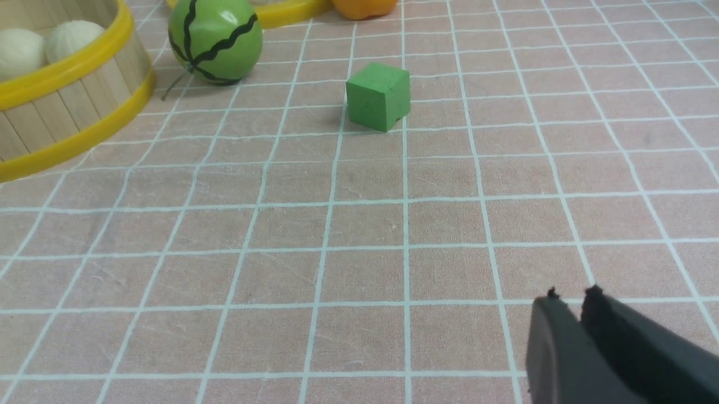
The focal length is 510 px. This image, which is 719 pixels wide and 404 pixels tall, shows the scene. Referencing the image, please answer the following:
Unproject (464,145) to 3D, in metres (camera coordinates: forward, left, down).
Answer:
(0.362, -0.075, -0.046)

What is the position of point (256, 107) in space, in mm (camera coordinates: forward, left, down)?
(429, 87, -87)

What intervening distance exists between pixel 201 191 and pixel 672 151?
31.6 centimetres

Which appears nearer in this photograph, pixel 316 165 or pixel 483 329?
pixel 483 329

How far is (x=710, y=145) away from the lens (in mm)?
336

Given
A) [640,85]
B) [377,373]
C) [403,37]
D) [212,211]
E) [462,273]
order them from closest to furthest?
[377,373]
[462,273]
[212,211]
[640,85]
[403,37]

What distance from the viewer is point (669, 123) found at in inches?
14.07

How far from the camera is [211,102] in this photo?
44.0 centimetres

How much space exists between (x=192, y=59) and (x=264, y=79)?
6.4cm

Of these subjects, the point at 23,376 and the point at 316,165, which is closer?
the point at 23,376

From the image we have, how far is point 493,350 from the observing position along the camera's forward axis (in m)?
0.243

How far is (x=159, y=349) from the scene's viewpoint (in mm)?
263

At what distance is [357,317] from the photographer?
0.265 metres

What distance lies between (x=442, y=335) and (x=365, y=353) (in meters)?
0.039

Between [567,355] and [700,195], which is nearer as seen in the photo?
[567,355]

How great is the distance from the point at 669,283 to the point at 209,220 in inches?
10.53

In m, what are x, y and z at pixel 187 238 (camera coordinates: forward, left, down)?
(0.320, 0.108, 0.018)

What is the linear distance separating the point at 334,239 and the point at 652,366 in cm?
22.6

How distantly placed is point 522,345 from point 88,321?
22.9cm

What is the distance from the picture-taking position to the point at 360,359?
247mm

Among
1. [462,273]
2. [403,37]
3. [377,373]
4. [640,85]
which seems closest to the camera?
[377,373]

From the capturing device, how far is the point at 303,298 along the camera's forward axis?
27.7 centimetres

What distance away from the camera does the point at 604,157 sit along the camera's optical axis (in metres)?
0.338
